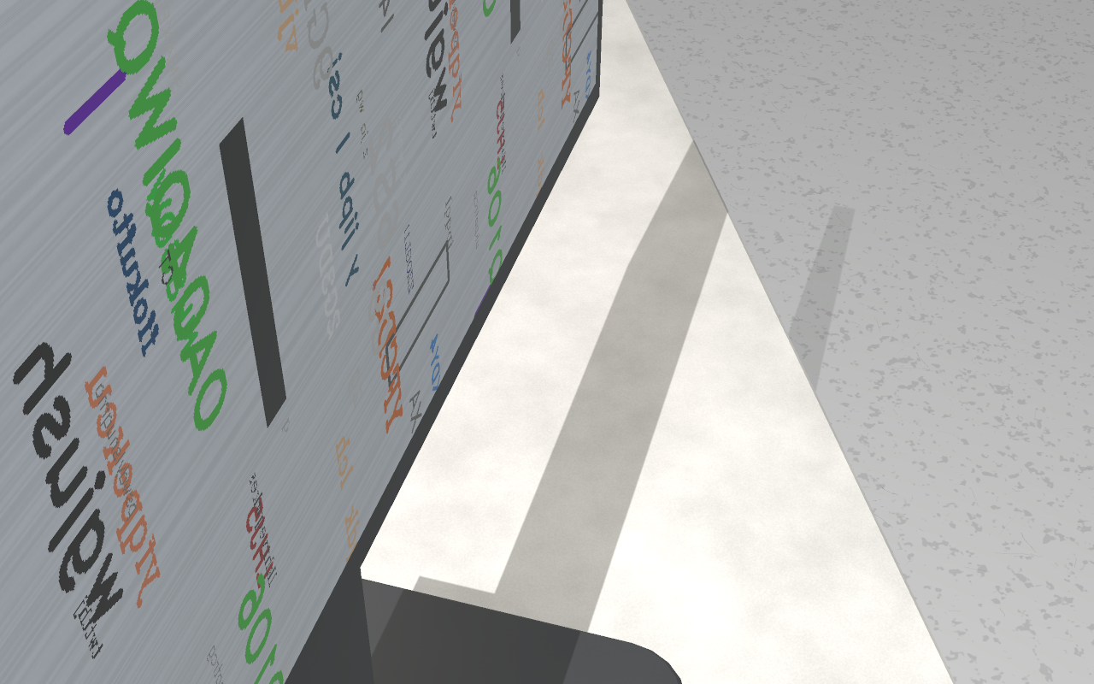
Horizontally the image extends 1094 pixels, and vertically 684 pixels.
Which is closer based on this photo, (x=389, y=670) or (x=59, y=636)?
(x=59, y=636)

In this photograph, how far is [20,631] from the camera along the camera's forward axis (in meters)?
0.21

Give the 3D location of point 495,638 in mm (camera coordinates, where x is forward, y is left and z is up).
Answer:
(521, 19, -109)

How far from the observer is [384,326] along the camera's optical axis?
350mm

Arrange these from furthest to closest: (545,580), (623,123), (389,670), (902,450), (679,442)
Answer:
(902,450)
(623,123)
(679,442)
(545,580)
(389,670)

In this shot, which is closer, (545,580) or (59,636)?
(59,636)

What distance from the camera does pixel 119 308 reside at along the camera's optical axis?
223 mm

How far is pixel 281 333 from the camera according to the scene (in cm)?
28.8

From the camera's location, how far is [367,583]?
1.771 ft

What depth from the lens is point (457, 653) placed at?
0.52 metres

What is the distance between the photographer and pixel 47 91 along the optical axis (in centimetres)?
19.3

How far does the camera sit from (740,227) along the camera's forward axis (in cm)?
176.3

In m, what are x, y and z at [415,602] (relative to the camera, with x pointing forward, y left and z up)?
(0.533, 0.050, -0.099)

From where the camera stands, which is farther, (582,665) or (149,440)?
(582,665)

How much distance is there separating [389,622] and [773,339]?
24.2 cm

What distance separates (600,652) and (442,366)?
0.527ft

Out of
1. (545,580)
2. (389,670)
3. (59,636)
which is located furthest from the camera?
(545,580)

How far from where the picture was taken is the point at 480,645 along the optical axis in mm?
518

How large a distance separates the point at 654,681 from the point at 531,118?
0.21 meters

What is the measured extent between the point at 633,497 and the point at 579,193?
0.22m

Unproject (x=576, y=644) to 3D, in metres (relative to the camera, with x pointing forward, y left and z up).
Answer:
(0.519, -0.011, -0.111)

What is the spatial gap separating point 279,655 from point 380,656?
0.20 m

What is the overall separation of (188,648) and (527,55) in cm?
22.7
